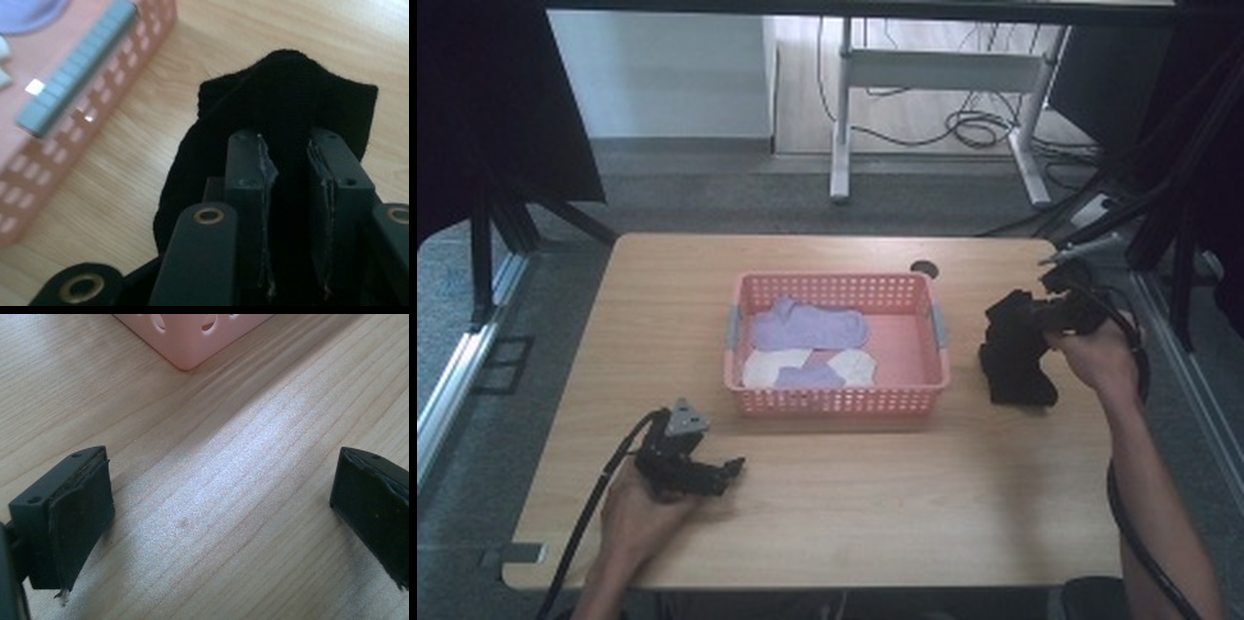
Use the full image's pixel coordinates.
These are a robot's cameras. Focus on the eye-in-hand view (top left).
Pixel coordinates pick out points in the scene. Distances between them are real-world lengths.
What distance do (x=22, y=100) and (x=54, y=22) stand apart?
64 millimetres

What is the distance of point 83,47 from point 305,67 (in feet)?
0.39

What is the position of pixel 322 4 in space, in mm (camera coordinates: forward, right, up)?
(281, 95, 121)

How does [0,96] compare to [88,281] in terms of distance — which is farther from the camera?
[0,96]

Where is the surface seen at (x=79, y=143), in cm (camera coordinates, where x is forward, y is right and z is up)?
(24.0, -7.7, 0.6)

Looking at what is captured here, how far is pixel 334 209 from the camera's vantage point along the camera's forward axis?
0.07 metres

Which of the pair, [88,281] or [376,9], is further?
[376,9]

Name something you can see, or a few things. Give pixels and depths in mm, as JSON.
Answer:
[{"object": "grey handle strip", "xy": [74, 67], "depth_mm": 176}, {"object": "black sock", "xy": [290, 100], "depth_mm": 98}]

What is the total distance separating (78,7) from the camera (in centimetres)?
28.5

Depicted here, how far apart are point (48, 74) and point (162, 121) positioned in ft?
0.29

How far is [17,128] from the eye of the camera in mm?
168

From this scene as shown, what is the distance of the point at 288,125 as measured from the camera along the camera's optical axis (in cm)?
9.7

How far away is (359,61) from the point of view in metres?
0.26

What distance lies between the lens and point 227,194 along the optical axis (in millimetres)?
77

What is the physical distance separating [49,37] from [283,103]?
0.23m

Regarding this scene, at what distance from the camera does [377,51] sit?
26.6 centimetres

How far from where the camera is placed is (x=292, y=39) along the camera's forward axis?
272mm

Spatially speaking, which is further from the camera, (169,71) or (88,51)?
(169,71)
